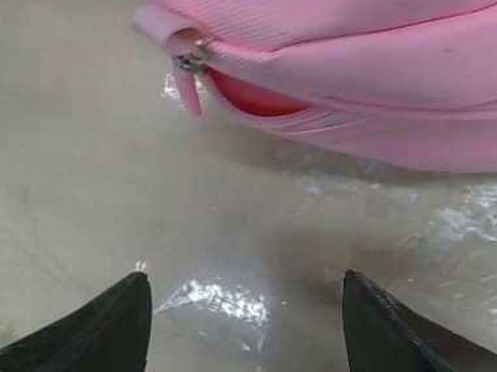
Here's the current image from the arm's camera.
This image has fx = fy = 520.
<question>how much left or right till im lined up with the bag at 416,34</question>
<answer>right: 32 millimetres</answer>
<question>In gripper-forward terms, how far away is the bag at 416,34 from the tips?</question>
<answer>approx. 5 millimetres</answer>
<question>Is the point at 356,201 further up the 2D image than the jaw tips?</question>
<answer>yes</answer>
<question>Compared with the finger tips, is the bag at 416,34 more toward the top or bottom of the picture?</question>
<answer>top</answer>
